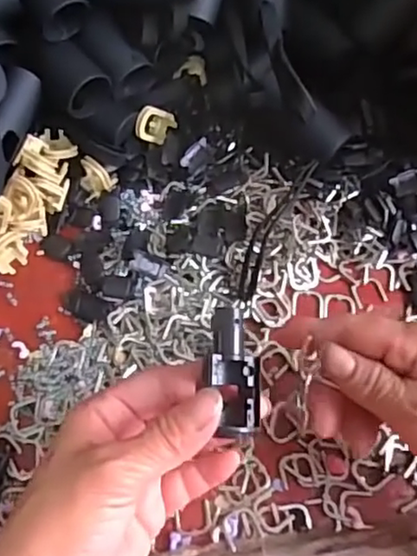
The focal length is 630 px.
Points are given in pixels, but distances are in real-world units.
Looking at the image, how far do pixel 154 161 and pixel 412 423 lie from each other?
0.21 metres

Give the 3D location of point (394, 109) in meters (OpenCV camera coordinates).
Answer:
(0.114, -0.104, 0.385)

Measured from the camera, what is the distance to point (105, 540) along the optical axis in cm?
24.1

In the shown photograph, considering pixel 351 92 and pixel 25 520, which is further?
pixel 351 92

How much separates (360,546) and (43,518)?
16.8cm

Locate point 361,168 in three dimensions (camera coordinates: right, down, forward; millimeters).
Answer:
(95, -69, 394)

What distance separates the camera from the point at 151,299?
36.8 cm

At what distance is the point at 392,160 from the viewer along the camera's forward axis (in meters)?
0.38

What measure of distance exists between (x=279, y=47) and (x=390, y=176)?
0.11m

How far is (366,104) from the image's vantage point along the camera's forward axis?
39.1 cm

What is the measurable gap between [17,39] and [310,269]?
22.2cm

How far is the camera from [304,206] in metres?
0.38

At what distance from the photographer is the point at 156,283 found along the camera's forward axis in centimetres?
37.0

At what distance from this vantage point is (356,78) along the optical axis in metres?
0.39

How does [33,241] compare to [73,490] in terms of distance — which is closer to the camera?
[73,490]

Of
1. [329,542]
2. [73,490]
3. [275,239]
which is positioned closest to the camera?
[73,490]

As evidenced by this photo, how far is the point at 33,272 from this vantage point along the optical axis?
1.235 ft

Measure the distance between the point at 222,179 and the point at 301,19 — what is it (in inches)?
4.56

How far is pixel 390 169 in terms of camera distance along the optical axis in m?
0.38

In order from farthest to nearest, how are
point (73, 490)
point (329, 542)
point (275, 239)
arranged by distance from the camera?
point (275, 239), point (329, 542), point (73, 490)

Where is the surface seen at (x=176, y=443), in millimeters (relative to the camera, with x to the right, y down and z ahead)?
(-13, 64, 250)

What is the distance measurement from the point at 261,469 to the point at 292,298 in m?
0.10

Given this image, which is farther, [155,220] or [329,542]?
[155,220]
